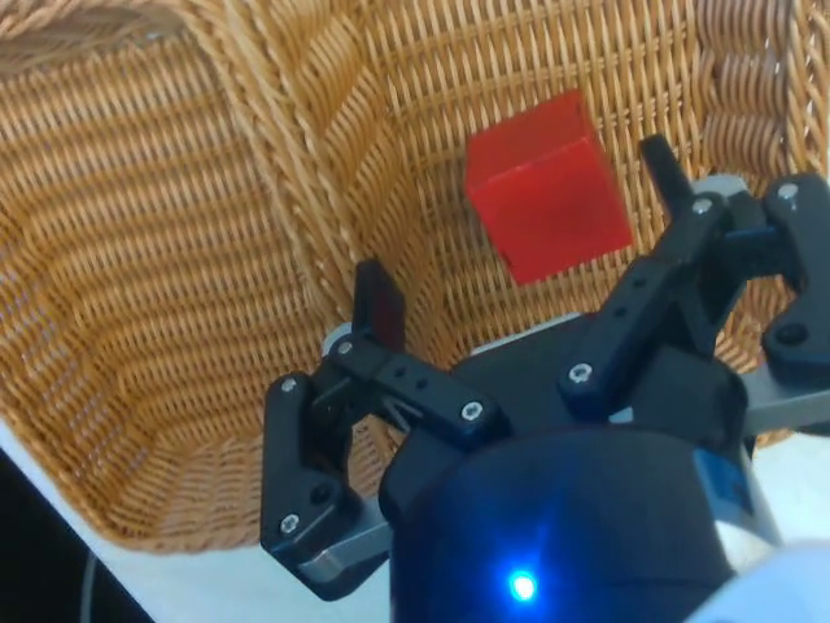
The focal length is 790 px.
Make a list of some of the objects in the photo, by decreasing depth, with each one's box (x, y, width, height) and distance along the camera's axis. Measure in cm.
woven wicker basket: [0, 0, 830, 552], 37.4 cm
red cube: [466, 91, 166, 193], 29.7 cm

